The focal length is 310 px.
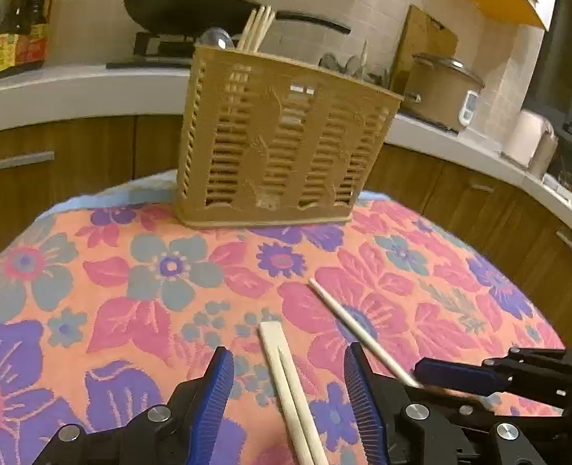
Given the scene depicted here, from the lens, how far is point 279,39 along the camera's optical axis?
86.9cm

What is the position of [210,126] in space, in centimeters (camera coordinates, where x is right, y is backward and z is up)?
(-5.4, -21.3, 7.7)

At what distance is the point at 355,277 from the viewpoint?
253 mm

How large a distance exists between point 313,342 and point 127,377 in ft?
0.368

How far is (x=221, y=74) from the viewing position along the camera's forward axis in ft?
0.621

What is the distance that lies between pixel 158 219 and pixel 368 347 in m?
0.195

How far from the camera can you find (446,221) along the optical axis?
0.754 metres

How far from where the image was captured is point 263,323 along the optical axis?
0.184 meters

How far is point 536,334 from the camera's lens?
0.844 feet

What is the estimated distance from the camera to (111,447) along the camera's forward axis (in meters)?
0.059

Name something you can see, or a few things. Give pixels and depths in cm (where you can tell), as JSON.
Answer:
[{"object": "rice cooker", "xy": [443, 82], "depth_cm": 84.0}, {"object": "round table", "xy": [36, 296], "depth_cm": 14.9}, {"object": "kitchen counter", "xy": [36, 87]}, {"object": "wok", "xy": [199, 3]}, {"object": "tan slotted utensil holder", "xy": [280, 143], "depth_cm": 24.0}]

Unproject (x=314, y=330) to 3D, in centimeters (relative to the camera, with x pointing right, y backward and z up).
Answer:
(1.8, -19.3, -6.2)

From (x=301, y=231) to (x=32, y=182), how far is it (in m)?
0.347

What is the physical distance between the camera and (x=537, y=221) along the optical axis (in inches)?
30.19

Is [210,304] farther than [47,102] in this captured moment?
No

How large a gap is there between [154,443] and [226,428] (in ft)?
0.250

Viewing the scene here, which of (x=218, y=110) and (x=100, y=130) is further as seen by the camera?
(x=100, y=130)

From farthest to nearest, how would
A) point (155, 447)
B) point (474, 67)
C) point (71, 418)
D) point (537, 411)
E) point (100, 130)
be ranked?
point (474, 67)
point (100, 130)
point (537, 411)
point (71, 418)
point (155, 447)
